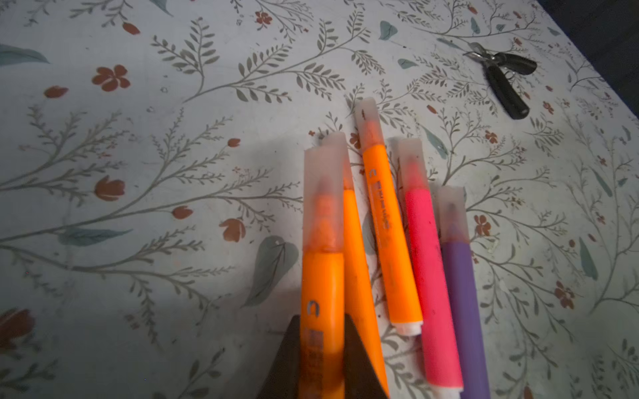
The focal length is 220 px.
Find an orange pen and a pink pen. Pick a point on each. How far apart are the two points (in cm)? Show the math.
Orange pen: pixel (404, 311), depth: about 10.9 cm
Pink pen: pixel (442, 367), depth: about 10.3 cm
Gap in the image plane: about 2.7 cm
Depth gap = 10.9 - 10.3 = 0.6 cm
Distance = sqrt(gap in the image plane^2 + depth gap^2) = sqrt(2.7^2 + 0.6^2) = 2.8 cm
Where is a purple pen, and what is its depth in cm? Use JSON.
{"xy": [456, 245], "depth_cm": 13.2}
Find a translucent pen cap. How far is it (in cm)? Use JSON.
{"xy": [367, 117], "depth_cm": 14.8}
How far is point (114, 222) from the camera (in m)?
0.10
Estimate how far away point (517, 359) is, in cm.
13.1
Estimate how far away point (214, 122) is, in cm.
12.7
